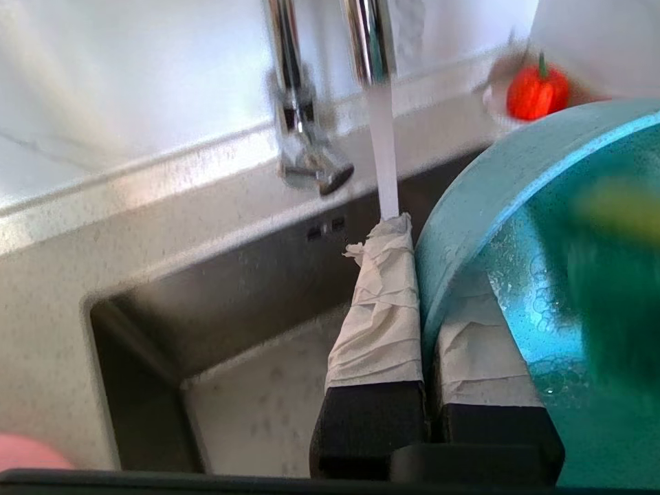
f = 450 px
**How much greater is the camera distance to the red fruit seen at (535, 93) than to the surface at (68, 110) (centimeters)? No need to be exact.**
10 cm.

**How much greater is the camera distance to the surface at (472, 27) than to the surface at (96, 100) (centimeters)? No need to be exact.**
13 cm.

**Would you say the surface at (210, 267) or the surface at (511, 27) is farther from the camera?**
The surface at (511, 27).

**What depth does the camera see the surface at (360, 154) at (centimeters)? No need to be exact.**
54 cm.

**Find the distance between the surface at (178, 334) and the camera. Measure in centimeters. No need to be exact.**
53 cm.

**What distance separates the red fruit seen at (535, 93) from the surface at (96, 100) (centimeters)? No need to be exact.**
47 cm.

**How far is it from the surface at (511, 27) over to the surface at (210, 267) (centimeters)? No need to be exact.**
49 cm.

